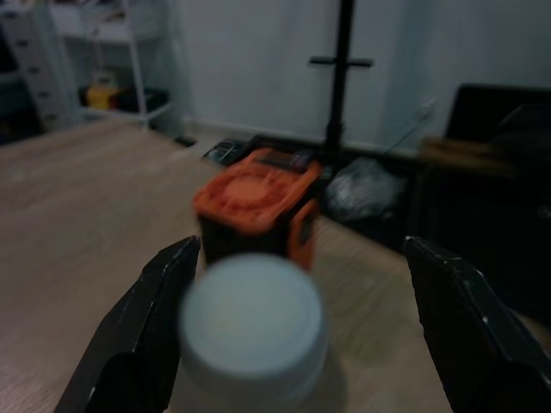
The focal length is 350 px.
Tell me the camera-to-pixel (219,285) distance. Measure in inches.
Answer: 3.7 in
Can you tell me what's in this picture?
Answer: A dim, blurry view shows a pale round-topped object between two black gripper fingers, with an orange and black device behind it on a tan surface and shelving against the wall in the background.
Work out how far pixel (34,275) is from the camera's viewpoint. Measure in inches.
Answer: 10.4 in
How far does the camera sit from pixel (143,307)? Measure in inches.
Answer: 2.8 in
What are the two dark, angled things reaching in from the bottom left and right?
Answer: The gripper's fingers
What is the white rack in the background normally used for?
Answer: It is used for storing and holding things.
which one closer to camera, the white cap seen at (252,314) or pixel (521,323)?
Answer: Pixel (521,323)
